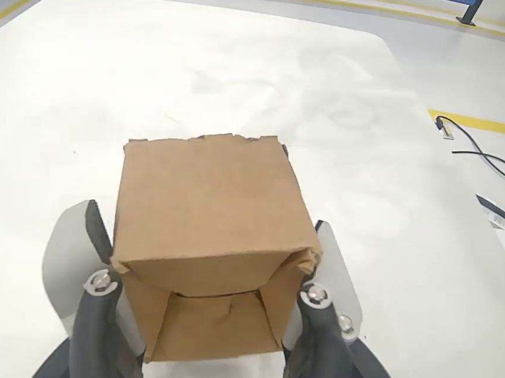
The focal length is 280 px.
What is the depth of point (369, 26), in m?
2.062
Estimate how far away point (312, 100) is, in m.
0.326
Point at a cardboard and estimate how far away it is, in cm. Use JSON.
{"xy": [217, 244], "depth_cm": 10.0}
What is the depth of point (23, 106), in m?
0.283
